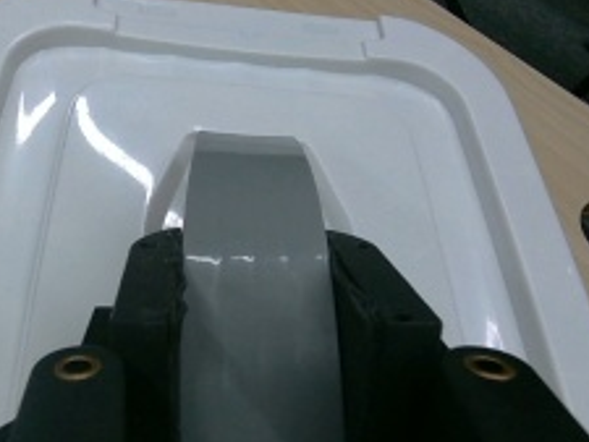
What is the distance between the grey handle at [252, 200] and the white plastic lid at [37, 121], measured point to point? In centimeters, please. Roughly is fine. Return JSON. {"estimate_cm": 20}
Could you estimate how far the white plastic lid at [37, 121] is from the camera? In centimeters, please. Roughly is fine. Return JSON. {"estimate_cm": 27}
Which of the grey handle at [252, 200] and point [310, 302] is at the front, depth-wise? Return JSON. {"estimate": "point [310, 302]"}
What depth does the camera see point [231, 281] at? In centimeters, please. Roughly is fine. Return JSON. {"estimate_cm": 9}
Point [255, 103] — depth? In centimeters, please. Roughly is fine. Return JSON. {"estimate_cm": 30}
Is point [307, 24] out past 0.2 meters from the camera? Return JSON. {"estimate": true}
